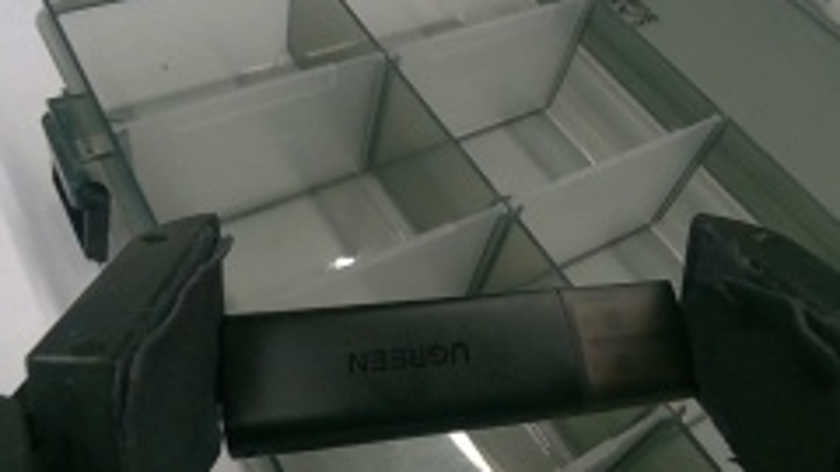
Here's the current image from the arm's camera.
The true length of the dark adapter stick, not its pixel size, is 5.3 centimeters.
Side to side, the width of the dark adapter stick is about 1.4 centimeters.
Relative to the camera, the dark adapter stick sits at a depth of 8.5 centimeters.
